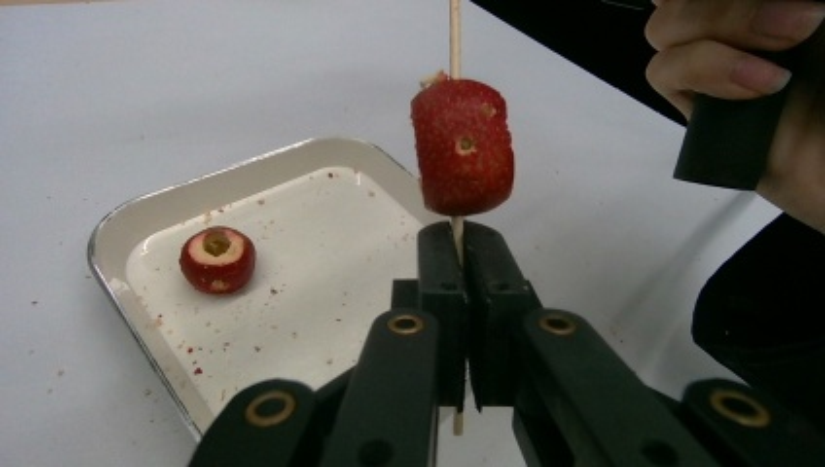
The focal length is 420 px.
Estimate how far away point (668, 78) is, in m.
0.142
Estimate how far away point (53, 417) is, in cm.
13.9
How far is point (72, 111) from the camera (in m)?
0.239
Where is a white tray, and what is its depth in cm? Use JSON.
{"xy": [322, 199], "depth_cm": 23.3}
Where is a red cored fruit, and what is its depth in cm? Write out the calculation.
Pixel: (218, 250)
Edge pixels: (217, 226), (217, 292)
Apparent size = 292 − 226 = 66 px
Physical size ≈ 2.8 cm
Distance from the camera = focal length × physical size ÷ apparent size = 420 × 2.8 ÷ 66 = 17.8 cm
